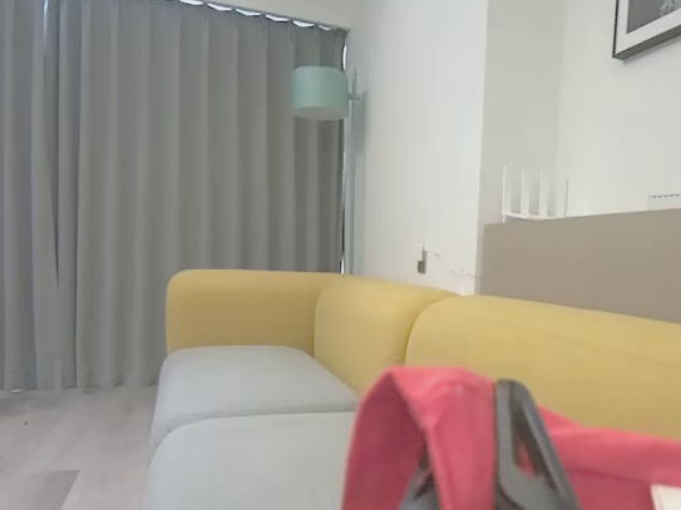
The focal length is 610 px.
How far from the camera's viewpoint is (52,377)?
356.4 centimetres

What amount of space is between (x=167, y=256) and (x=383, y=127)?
1.449 metres

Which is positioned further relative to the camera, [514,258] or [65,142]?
[65,142]

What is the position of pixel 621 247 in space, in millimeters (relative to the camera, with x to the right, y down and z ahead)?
(595, -25, 1240)

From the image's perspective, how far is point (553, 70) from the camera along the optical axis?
6.651ft

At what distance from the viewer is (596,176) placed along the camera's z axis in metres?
1.793

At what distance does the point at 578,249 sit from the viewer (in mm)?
1398

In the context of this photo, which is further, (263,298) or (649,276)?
(263,298)

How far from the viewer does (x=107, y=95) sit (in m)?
3.680

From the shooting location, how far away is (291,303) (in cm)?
290.0

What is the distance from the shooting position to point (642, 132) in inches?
63.14

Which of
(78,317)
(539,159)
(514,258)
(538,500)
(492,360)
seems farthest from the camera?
(78,317)

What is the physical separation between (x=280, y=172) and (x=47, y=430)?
1.855m

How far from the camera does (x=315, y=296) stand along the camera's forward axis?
2.898 meters

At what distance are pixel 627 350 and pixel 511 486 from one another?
832 millimetres

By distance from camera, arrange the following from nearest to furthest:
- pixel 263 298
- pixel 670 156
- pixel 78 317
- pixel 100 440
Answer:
pixel 670 156
pixel 100 440
pixel 263 298
pixel 78 317

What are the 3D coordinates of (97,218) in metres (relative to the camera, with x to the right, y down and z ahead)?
(-1.253, -0.172, 3.652)

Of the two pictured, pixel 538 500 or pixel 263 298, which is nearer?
pixel 538 500

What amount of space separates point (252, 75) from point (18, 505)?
2.640 metres

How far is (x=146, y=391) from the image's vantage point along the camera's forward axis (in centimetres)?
349.2

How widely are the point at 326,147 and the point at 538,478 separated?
12.850ft

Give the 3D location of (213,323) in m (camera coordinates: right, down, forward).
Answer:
(-0.548, 0.315, 2.902)

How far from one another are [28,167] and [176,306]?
126.1 cm
